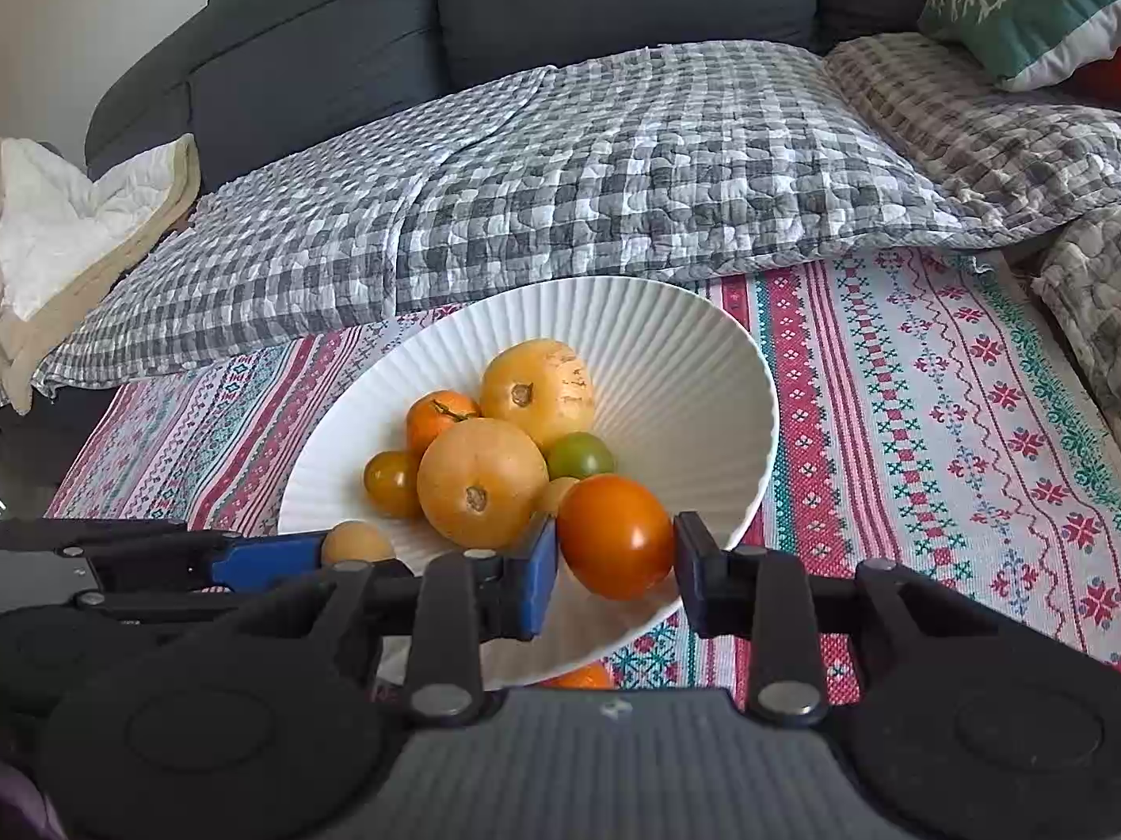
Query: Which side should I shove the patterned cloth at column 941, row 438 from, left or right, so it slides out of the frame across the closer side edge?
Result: left
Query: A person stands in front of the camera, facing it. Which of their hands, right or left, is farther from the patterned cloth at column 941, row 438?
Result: right
